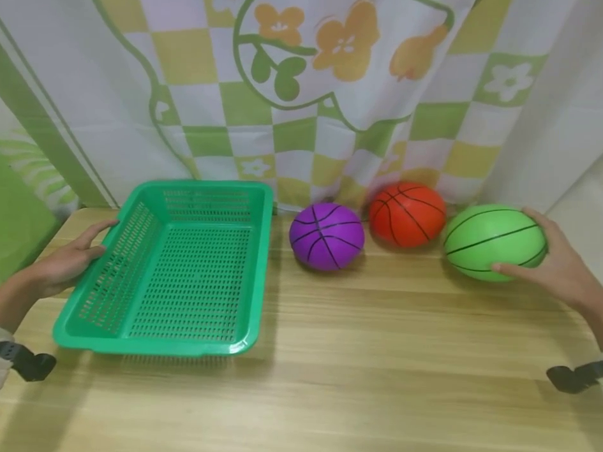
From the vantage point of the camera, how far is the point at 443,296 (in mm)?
531

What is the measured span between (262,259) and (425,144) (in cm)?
34.6

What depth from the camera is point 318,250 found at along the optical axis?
1.630 ft

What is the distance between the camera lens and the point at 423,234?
535 millimetres

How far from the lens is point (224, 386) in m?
0.432

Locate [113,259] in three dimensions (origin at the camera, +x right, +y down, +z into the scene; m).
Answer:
(-0.306, 0.061, 0.479)

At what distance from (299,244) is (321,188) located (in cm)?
14.3

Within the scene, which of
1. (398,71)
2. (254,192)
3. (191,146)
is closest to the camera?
(398,71)

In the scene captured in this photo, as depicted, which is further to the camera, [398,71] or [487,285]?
[487,285]

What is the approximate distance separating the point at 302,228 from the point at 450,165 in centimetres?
28.6

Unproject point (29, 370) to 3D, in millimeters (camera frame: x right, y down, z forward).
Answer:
(-317, 187, 336)

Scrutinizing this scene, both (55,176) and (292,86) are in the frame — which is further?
(55,176)

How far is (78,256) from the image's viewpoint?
40.6 cm

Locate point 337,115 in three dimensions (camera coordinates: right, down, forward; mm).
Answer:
(55, -187, 475)

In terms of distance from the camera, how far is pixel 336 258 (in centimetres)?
49.7

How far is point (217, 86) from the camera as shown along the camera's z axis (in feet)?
1.431

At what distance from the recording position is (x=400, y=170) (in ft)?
1.895

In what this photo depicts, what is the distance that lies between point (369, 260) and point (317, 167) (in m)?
0.216

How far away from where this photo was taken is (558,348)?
18.94 inches

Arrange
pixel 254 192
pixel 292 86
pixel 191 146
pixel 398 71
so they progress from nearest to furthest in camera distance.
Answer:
pixel 398 71 < pixel 292 86 < pixel 191 146 < pixel 254 192

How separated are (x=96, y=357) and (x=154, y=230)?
0.259m

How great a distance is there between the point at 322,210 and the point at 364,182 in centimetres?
11.2

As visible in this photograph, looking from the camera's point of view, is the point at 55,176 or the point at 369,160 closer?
the point at 369,160
